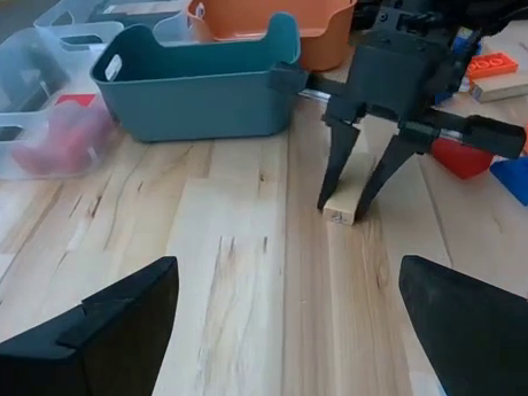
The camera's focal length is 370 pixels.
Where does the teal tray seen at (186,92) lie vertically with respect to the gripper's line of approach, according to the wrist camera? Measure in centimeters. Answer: up: 4.1cm
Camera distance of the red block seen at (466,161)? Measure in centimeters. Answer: 32.3cm
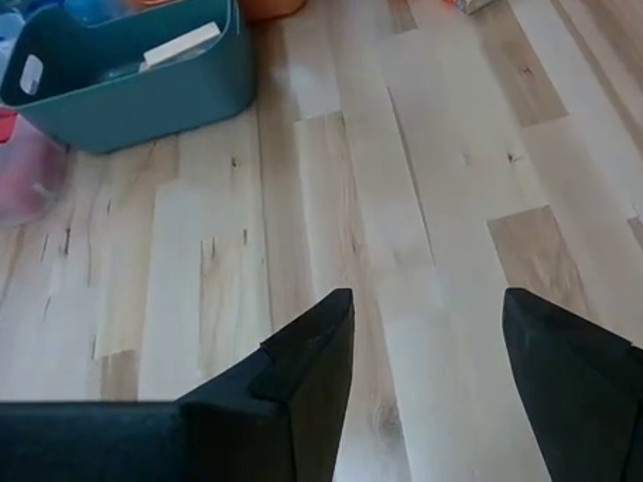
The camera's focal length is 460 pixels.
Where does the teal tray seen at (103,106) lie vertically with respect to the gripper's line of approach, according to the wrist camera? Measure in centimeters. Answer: up: 2.5cm
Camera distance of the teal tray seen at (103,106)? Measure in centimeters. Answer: 37.6cm
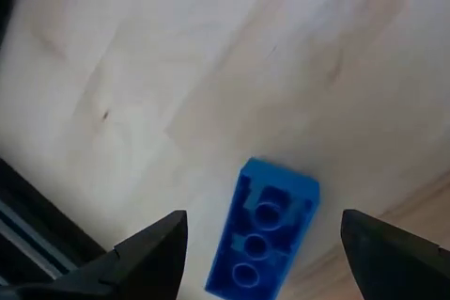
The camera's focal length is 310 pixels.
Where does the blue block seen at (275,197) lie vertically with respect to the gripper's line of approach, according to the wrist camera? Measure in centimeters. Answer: up: 0.3cm
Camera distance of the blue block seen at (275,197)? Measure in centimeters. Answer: 12.3cm
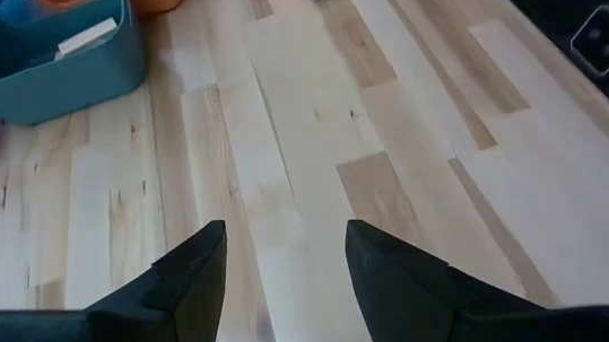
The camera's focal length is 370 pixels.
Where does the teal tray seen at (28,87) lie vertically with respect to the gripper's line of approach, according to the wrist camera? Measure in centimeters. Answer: up: 1.2cm
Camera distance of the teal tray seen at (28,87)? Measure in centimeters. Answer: 38.0cm
